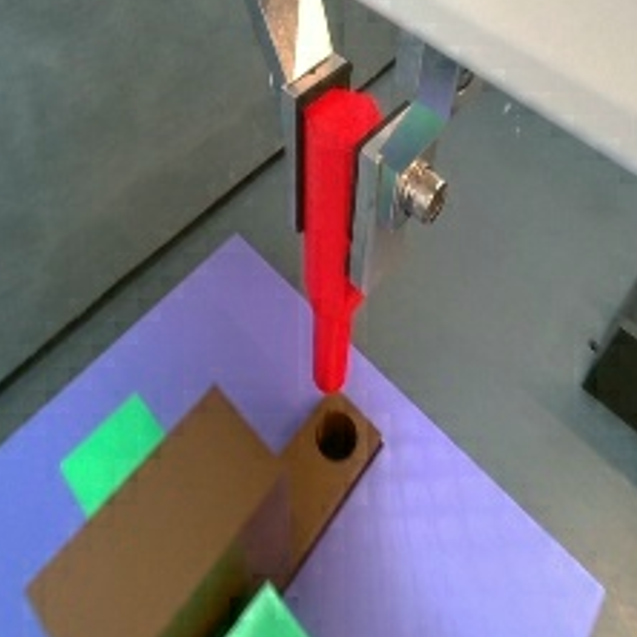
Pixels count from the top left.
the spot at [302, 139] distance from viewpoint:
5 in
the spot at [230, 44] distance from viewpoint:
14 in
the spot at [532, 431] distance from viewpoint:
11 in
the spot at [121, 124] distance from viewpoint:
13 in
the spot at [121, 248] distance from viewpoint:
13 in
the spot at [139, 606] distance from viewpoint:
4 in
